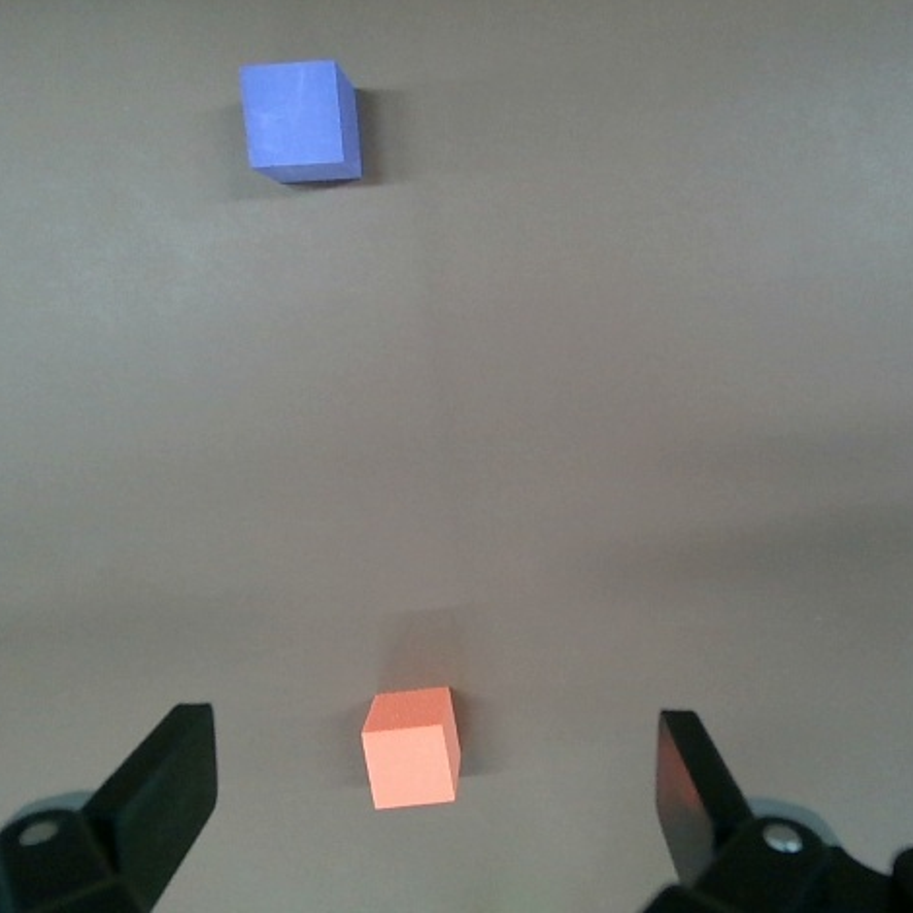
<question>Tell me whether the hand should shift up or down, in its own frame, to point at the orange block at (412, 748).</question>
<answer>Go down.</answer>
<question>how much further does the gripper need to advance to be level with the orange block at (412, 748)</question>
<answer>That'd be 361 millimetres.</answer>
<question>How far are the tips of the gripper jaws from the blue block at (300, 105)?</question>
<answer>The gap is 412 millimetres.</answer>
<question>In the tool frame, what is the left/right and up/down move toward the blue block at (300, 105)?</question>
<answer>It's 104 millimetres left and 234 millimetres up in the gripper's frame.</answer>
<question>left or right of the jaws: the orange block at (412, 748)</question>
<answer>Left, I think.</answer>
